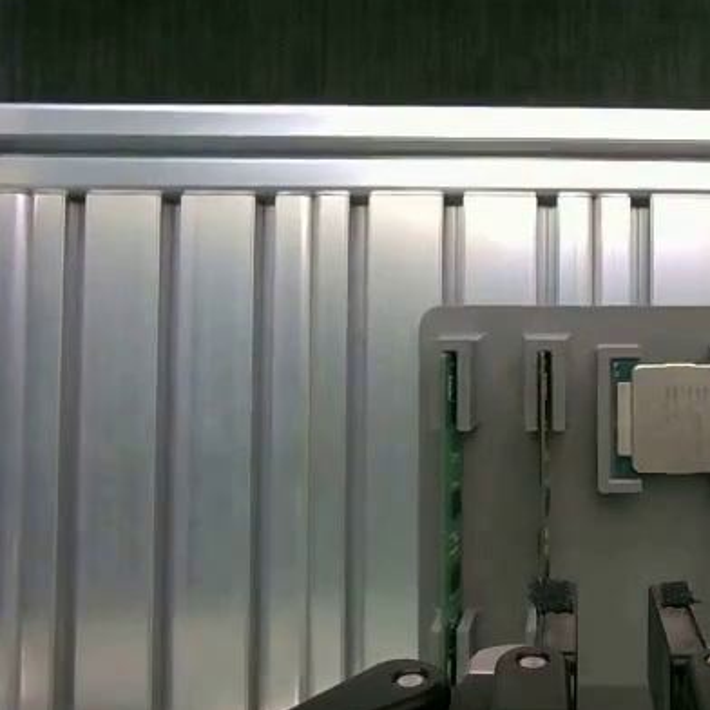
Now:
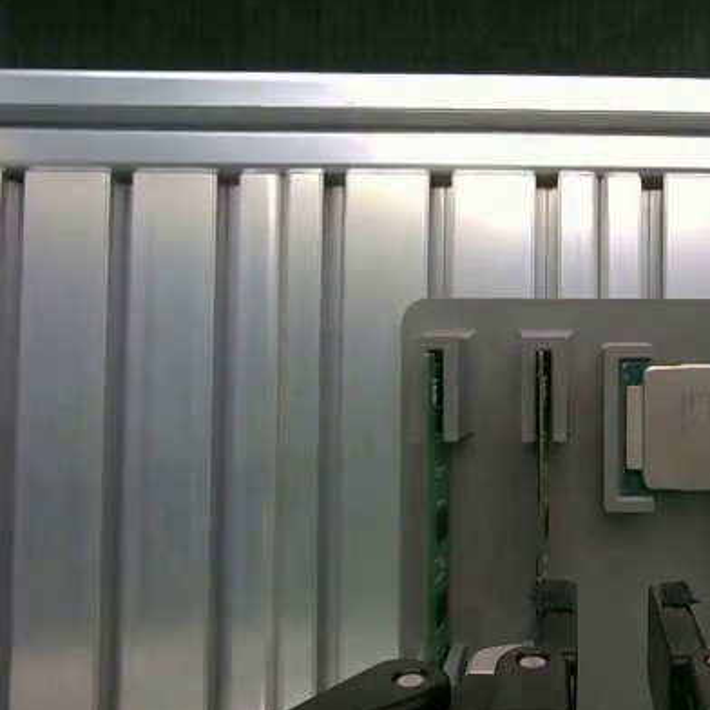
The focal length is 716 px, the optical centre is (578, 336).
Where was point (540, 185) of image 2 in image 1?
[541, 204]
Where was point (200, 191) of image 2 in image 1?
[240, 211]
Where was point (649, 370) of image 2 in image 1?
[637, 368]
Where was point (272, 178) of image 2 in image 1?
[304, 199]
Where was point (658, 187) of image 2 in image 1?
[645, 205]
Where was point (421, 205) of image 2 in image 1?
[435, 223]
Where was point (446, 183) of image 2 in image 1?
[457, 203]
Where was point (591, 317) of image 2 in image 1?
[586, 322]
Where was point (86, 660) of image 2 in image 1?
[142, 625]
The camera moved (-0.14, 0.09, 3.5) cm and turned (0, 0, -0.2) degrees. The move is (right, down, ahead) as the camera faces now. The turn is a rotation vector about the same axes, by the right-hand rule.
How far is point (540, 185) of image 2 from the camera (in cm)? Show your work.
In image 1: (541, 204)
Lens distortion: small
Corrected for the turn = (541, 204) rotated by (0, 0, 0.2) degrees = (541, 204)
Disparity in y = 204 − 185 = 19 px
Pixels from centre = 204 − 336 = -132 px
Depth = (focal length × move down − pixels from centre × move ahead) / disparity = (716 × 0.09 − (-132) × 3.5) / 19 = (64.44 − (-462)) / 19 = 526.44 / 19 = 27.7 cm
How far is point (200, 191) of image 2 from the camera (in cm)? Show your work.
In image 1: (240, 211)
Lens distortion: small
Corrected for the turn = (240, 211) rotated by (0, 0, 0.2) degrees = (240, 210)
Disparity in x = 240 − 200 = 40 px
Pixels from centre = 240 − 578 = -338 px
Depth = (focal length × move right − pixels from centre × move ahead) / disparity = (716 × (-0.14) − (-338) × 3.5) / 40 = (-100.24 − (-1183)) / 40 = 1082.76 / 40 = 27.1 cm
